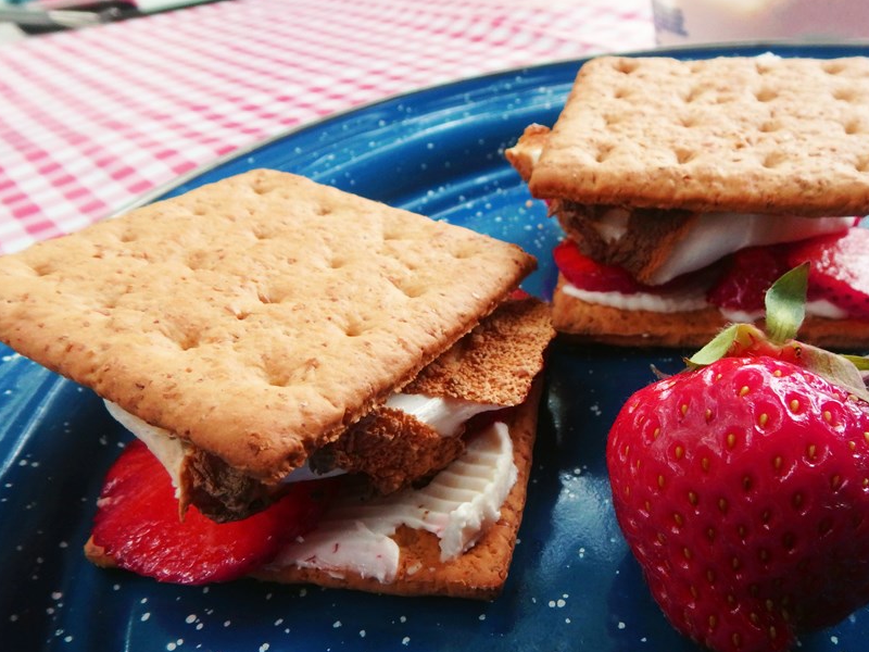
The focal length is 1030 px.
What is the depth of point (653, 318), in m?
0.172
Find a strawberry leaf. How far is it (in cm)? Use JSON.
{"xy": [786, 304], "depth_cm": 11.8}
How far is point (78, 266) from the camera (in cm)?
14.8
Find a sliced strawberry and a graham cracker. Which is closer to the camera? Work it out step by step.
Sliced strawberry: pixel (197, 537), depth ≈ 13.9 cm
Graham cracker: pixel (738, 138), depth ≈ 16.2 cm
Compare the depths: 13.9 < 16.2
Closer: sliced strawberry
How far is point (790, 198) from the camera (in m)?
0.150
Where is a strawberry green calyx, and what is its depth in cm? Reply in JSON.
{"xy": [791, 348], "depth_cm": 11.6}
